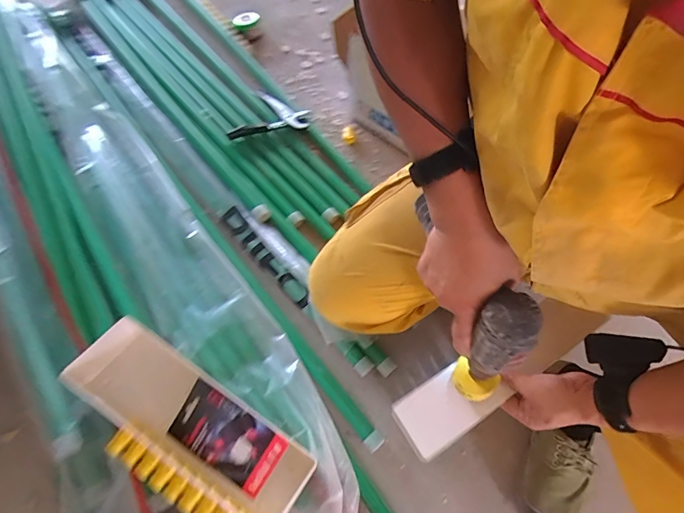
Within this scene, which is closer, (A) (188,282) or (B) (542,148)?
(B) (542,148)

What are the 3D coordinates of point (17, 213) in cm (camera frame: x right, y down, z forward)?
(-53.2, -7.1, 69.9)

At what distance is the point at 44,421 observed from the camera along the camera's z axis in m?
0.651

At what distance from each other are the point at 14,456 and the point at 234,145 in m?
0.613

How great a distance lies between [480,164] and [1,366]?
32.03 inches

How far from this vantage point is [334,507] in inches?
20.57

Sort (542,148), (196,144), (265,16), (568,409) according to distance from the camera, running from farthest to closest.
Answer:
(265,16) → (196,144) → (568,409) → (542,148)

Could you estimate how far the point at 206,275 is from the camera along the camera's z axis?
0.684 m

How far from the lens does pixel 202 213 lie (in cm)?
76.5

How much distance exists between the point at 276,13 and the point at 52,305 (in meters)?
0.890

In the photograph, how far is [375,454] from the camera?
1.939 ft

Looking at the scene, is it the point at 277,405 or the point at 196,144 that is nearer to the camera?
the point at 277,405

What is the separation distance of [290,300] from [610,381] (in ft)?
1.553

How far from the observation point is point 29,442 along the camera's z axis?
63.0cm

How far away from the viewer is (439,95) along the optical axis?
310 mm

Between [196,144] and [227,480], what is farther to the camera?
[196,144]

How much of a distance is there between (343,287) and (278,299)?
19.3 centimetres

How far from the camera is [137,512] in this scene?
20.64 inches

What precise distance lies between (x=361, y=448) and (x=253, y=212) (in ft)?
1.425

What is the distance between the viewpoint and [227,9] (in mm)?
1058

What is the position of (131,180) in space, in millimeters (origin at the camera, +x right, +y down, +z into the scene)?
(-405, -147, 804)

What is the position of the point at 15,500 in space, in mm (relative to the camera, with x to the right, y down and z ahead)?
(-451, 340, 591)

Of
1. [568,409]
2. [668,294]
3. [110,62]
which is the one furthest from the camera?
[110,62]
